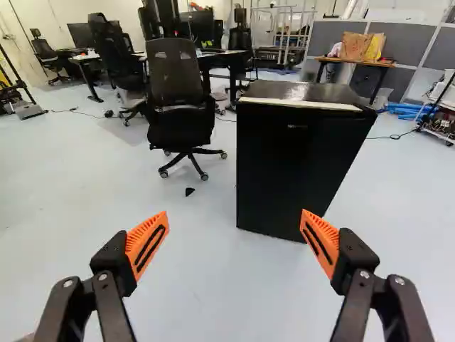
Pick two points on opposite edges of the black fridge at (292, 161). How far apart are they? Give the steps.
True size ~ 45.2 cm
Endpoints: (236, 158), (350, 165)
Apparent size = sqrt((350 - 236)**2 + (165 - 158)**2) = 114 px
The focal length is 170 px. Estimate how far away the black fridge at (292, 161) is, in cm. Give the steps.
Distance from the camera = focal length * true size / apparent size = 170 * 45.2 / 114 = 67.4 cm
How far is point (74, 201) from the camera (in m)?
1.290
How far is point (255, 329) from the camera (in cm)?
72.6
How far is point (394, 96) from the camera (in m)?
2.581
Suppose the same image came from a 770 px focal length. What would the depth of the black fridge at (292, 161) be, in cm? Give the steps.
Distance from the camera = focal length * true size / apparent size = 770 * 45.2 / 114 = 305.3 cm
